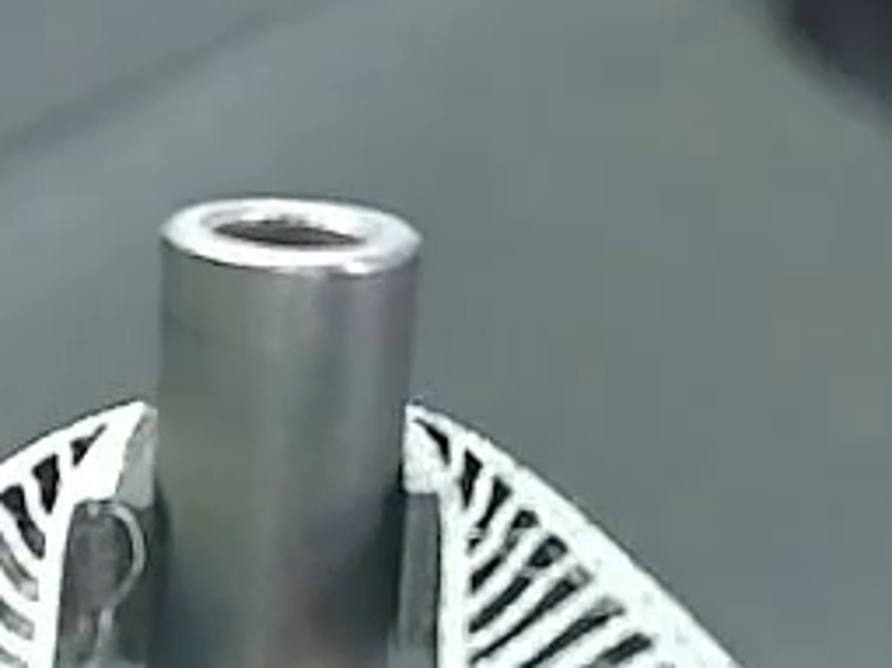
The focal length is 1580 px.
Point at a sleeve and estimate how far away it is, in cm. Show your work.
Location: (295, 337)
Opposite edges: (155, 454), (399, 474)
Size in pixels = sqrt((399 - 155)^2 + (474 - 454)^2) = 245 px
True size: about 1.9 cm
Distance = focal length * true size / size in pixels = 1580 * 1.9 / 245 = 12.3 cm
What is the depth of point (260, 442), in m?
0.12
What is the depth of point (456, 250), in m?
0.42
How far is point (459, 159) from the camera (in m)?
0.44
